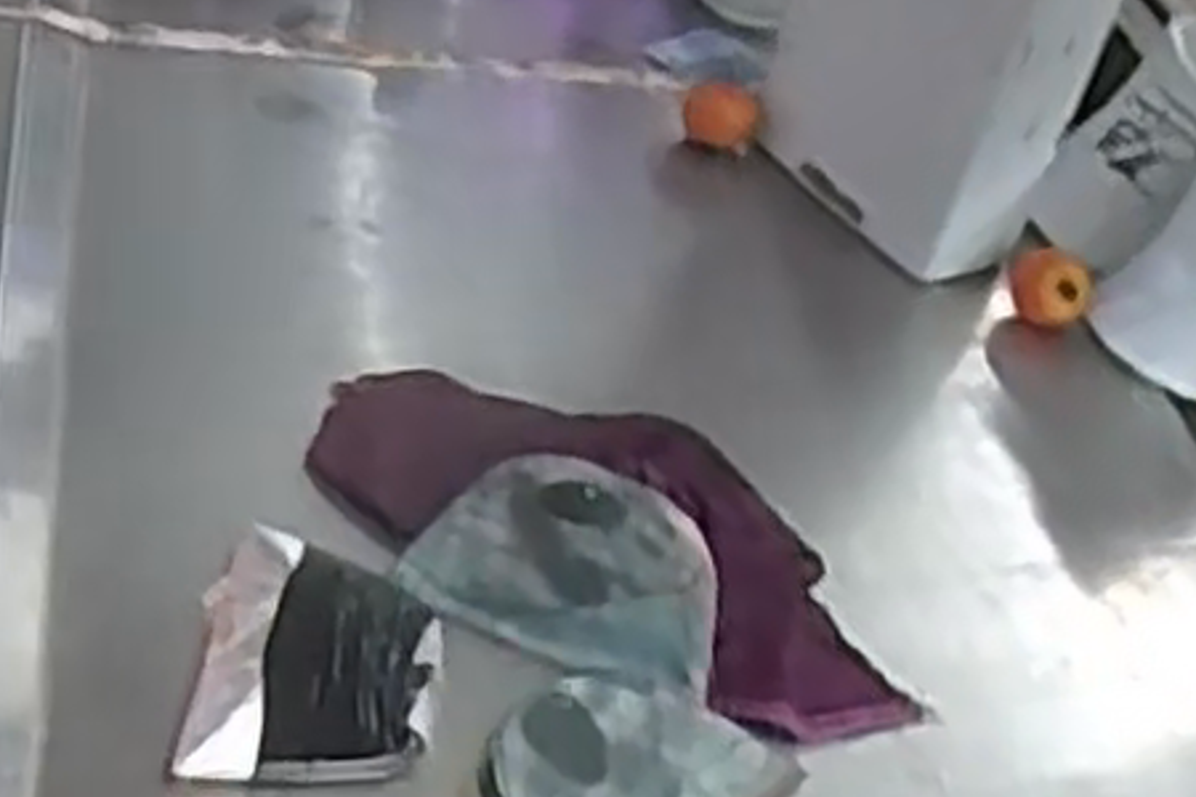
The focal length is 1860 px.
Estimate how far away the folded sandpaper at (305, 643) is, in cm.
47.8
